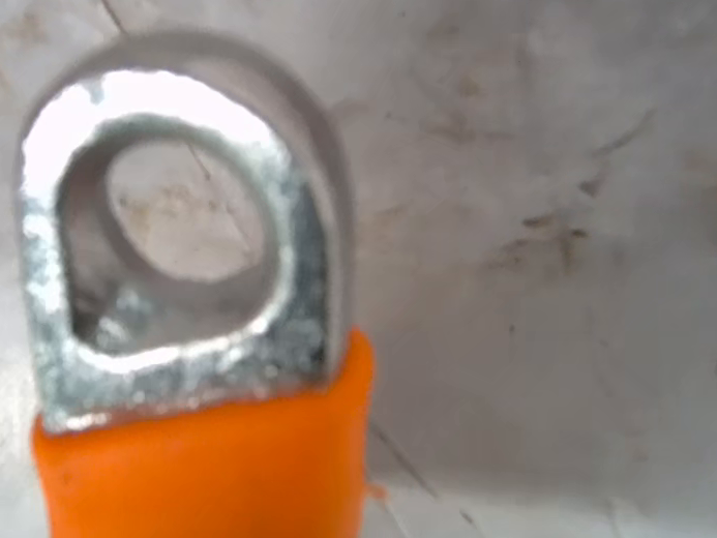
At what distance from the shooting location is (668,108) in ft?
0.340

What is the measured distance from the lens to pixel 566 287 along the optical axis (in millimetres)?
110

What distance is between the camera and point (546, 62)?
0.101 meters

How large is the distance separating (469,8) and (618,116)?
2.4 cm

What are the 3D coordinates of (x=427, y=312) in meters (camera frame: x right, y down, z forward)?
(0.009, 0.006, 0.111)

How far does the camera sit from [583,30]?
0.100 meters

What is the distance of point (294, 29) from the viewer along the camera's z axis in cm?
9.8

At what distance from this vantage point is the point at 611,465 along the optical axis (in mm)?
119

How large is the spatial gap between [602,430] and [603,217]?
0.032 meters

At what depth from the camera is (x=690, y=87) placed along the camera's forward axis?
4.06 inches

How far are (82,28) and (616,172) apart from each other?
0.255 feet

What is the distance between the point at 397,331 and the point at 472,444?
0.072 ft

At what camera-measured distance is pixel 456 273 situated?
10.9 cm

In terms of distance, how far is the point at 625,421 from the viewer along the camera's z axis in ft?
0.383

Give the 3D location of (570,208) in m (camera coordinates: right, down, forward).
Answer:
(0.028, -0.008, 0.107)

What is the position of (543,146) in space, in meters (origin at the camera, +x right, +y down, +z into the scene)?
(0.024, -0.016, 0.104)

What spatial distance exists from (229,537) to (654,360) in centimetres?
7.8
